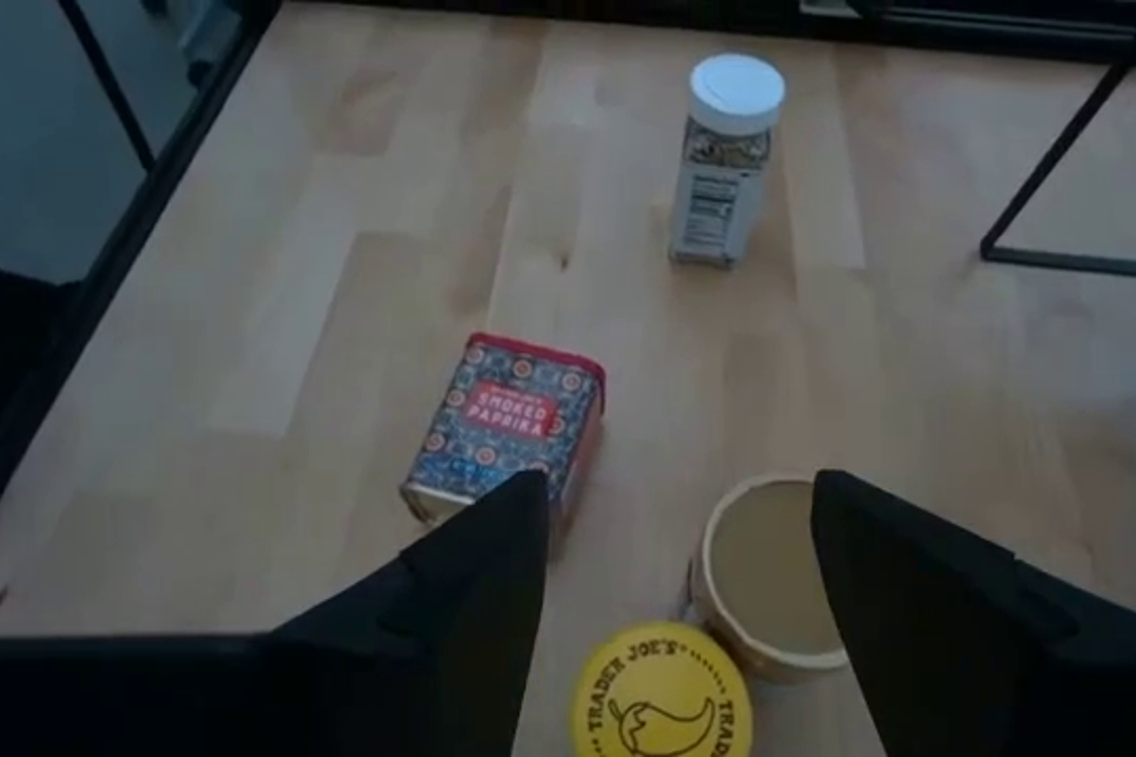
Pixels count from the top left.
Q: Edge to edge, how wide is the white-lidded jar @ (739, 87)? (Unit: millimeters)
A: 41 mm
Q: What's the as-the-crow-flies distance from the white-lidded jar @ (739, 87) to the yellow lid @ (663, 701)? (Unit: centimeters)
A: 26.4 cm
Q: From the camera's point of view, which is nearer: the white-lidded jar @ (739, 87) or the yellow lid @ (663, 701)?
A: the yellow lid
